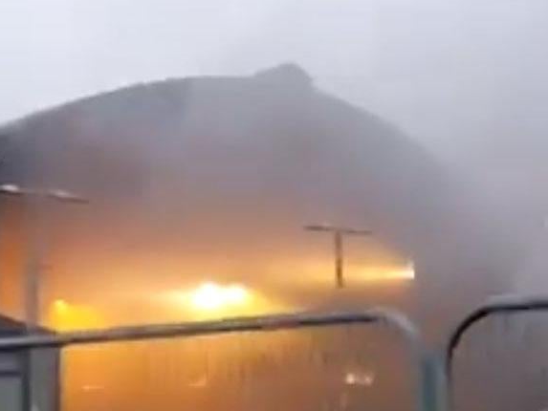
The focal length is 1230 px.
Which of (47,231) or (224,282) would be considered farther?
(47,231)

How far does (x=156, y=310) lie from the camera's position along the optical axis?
384 inches

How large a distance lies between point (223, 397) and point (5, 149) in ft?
35.0

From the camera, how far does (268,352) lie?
209cm

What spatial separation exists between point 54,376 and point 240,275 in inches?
301

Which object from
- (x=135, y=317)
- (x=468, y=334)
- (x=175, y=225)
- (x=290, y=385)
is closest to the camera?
(x=468, y=334)

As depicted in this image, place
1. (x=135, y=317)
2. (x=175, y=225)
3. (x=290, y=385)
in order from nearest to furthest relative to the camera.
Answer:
(x=290, y=385) < (x=135, y=317) < (x=175, y=225)

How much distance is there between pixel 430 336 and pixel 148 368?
1.97ft

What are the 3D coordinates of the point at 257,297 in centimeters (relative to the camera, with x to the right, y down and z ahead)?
(-13, 75, 994)

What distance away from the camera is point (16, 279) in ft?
39.2

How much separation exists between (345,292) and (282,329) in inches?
293

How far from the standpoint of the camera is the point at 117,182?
493 inches

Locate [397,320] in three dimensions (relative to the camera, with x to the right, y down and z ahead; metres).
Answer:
(0.18, 0.17, 1.77)

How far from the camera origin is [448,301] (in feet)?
22.4

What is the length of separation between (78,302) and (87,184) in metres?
1.99

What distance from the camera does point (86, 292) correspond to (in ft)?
36.1

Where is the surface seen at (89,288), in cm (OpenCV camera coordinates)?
(-166, 74, 1098)

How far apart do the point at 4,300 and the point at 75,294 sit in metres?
1.17

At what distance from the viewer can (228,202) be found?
11.5 metres

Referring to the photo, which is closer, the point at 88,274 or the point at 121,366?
the point at 121,366

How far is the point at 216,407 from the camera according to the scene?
2.31 metres

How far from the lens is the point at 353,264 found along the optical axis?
32.1 feet

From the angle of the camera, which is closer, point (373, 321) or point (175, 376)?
point (373, 321)
